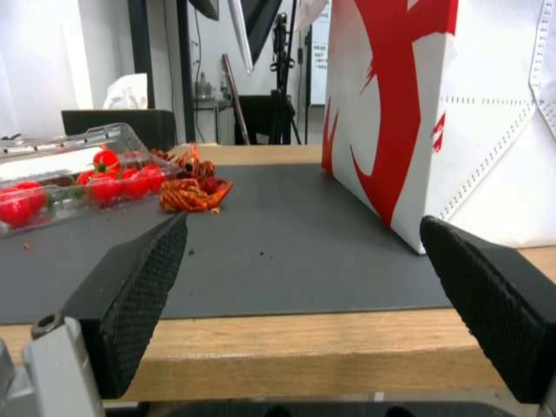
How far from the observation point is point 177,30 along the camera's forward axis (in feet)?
4.031

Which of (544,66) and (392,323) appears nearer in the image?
(392,323)

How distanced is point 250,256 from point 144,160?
291 mm

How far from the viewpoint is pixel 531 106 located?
0.222 m

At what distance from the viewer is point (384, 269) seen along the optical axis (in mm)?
220

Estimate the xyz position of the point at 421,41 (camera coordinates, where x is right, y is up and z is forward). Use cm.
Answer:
(11.5, 10.1, 22.1)

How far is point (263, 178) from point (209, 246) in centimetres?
21.5

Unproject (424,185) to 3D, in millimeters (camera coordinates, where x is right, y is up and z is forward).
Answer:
(119, 15, 226)

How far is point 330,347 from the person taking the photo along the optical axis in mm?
156

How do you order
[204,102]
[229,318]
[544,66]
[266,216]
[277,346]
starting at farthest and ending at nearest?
[204,102]
[266,216]
[544,66]
[229,318]
[277,346]

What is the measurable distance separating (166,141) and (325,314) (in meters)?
0.644

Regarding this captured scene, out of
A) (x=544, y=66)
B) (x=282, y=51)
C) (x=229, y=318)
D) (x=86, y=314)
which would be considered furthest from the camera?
(x=282, y=51)

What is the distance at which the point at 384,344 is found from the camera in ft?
0.510

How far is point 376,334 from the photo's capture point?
16.2cm

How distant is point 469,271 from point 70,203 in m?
0.368

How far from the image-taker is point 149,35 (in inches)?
36.91

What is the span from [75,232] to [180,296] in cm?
17.6

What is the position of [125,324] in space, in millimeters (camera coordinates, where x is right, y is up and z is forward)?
(-42, -24, 76)

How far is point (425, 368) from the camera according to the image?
0.500ft

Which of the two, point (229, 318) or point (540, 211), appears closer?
point (229, 318)

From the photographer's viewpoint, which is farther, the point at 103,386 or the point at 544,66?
the point at 544,66

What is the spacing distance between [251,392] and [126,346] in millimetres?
96

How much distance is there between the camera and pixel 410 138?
23.9cm
